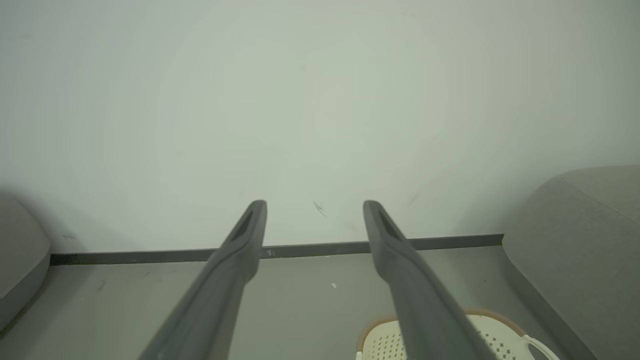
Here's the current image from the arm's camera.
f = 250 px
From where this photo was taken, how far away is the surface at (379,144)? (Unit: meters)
Roughly 0.575 m from the viewpoint.
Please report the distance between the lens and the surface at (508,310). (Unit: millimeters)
Its depth is about 567 mm.
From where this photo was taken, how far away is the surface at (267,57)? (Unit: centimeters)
It's about 47.6 cm away.
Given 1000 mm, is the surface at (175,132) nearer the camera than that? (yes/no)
yes
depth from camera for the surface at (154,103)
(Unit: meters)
Roughly 0.510 m.
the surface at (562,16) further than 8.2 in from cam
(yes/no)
yes
